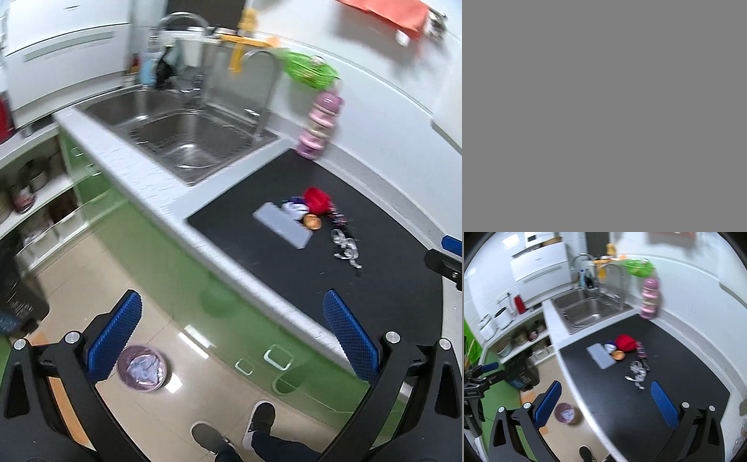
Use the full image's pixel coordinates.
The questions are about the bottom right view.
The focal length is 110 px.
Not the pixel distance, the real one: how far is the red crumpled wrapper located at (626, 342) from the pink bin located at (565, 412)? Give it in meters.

0.972

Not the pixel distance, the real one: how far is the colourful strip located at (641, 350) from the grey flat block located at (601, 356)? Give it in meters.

0.141

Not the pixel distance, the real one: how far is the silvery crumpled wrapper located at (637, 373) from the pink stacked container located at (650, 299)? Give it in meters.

0.345

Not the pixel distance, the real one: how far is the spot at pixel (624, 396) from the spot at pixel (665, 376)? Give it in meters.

0.153

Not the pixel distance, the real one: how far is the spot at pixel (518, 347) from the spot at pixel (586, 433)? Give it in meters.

1.325

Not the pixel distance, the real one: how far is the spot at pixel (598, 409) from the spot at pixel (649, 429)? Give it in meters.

0.152

